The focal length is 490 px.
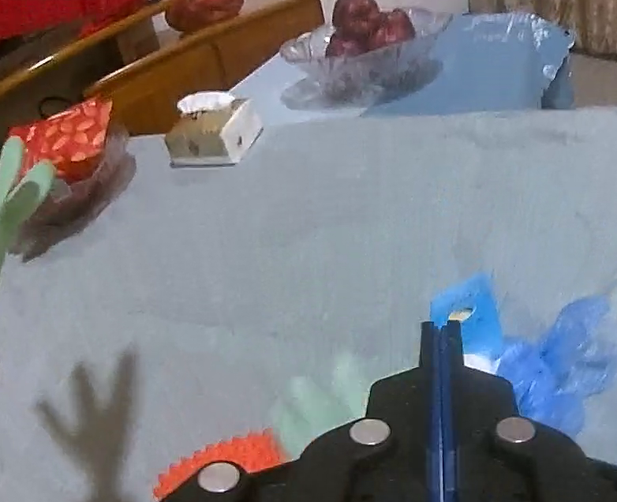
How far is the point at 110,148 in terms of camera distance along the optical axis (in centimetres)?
65.7

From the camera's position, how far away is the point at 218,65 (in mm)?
1357

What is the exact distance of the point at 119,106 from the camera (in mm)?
1243

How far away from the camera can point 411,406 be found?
92 mm

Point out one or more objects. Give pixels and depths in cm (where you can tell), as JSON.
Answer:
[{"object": "blue bag", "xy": [571, 359], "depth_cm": 23.0}, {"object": "fruit bowl", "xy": [357, 51]}]

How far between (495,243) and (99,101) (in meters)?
0.673

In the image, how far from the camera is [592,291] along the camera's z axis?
11.78 inches

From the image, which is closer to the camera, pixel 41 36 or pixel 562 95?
pixel 562 95

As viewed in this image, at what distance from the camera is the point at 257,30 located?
1376 mm

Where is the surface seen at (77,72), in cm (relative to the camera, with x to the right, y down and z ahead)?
(-70.6, -48.4, 124.0)

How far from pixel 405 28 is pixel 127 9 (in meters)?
0.856

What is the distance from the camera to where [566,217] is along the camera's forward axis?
364 millimetres

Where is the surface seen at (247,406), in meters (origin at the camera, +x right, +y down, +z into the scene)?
(-0.047, 0.107, 0.327)

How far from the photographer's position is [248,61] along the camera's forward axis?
1407 mm

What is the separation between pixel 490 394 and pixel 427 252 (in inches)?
12.08

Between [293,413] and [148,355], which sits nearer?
[293,413]

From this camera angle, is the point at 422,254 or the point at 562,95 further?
the point at 562,95

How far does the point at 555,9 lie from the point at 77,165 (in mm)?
2281
